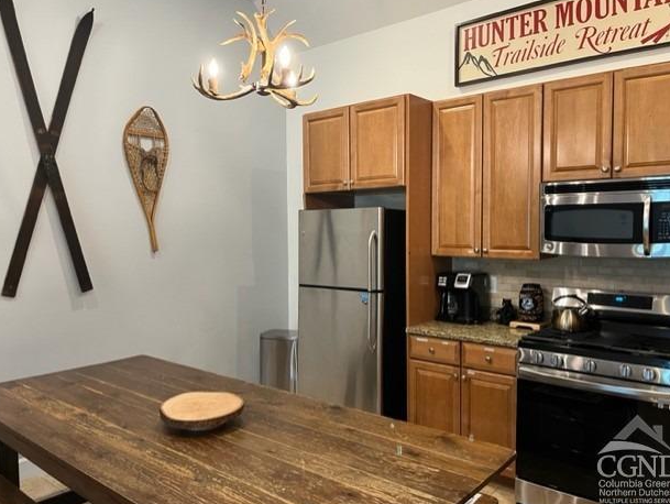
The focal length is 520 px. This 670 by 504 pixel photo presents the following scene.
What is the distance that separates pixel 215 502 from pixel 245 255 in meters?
3.08

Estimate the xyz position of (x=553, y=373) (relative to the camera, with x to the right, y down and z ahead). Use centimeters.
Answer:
(109, 61, 258)

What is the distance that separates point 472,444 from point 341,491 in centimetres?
53

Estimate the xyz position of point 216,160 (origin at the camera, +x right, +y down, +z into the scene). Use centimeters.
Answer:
(-92, -71, 403)

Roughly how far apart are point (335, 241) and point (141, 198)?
1.35 metres

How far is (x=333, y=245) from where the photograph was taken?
3473mm

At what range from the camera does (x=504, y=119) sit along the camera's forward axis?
3.07m

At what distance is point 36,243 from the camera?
306 cm

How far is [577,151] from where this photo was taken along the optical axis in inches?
111

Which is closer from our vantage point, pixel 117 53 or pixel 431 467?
pixel 431 467

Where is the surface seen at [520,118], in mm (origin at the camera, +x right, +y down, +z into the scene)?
(1084, -779, 3005)

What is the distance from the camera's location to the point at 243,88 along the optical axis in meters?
2.01

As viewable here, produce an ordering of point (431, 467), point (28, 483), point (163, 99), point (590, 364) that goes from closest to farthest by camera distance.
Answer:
point (431, 467), point (590, 364), point (28, 483), point (163, 99)

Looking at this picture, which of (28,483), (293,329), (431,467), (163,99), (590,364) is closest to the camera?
(431,467)

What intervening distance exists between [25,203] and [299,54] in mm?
2547

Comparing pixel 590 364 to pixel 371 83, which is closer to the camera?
pixel 590 364

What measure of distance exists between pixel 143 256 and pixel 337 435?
2.35 m

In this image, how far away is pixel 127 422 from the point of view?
1841 millimetres

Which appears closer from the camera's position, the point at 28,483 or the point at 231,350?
the point at 28,483

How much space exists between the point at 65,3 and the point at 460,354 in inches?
124

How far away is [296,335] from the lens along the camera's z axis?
4206mm

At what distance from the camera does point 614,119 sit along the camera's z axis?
2.69 metres

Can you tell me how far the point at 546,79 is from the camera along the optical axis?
321 centimetres
